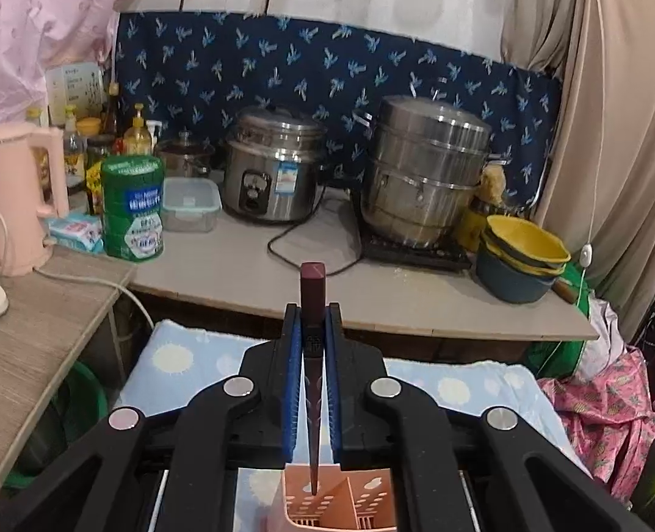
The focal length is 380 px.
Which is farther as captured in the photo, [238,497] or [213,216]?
[213,216]

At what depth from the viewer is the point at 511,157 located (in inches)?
40.90

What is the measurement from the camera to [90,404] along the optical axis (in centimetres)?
61.2

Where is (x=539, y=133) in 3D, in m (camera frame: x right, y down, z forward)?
(0.679, -0.394, 1.000)

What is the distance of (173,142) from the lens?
974 millimetres

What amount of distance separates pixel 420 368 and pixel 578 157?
0.877 m

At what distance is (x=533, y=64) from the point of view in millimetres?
968

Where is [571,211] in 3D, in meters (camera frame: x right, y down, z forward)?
(0.805, -0.152, 1.041)

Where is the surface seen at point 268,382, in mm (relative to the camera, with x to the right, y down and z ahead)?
(-14, 29, 88)

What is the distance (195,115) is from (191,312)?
0.697 metres

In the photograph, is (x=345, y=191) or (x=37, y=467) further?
(x=345, y=191)

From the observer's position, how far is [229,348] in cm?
56.8

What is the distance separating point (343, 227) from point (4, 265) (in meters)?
0.803

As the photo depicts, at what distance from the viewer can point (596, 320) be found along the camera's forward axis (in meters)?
0.925

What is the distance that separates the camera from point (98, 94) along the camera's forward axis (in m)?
0.905

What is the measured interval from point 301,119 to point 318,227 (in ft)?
0.919

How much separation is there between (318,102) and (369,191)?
0.362m

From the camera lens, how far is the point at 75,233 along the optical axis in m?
0.624

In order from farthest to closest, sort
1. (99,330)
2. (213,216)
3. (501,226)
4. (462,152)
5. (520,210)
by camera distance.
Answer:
1. (520,210)
2. (501,226)
3. (213,216)
4. (462,152)
5. (99,330)

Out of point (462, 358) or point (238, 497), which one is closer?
point (238, 497)

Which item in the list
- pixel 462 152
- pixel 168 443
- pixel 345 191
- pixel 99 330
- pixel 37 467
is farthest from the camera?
pixel 345 191

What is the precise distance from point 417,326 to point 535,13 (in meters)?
1.065

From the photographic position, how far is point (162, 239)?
0.705 m
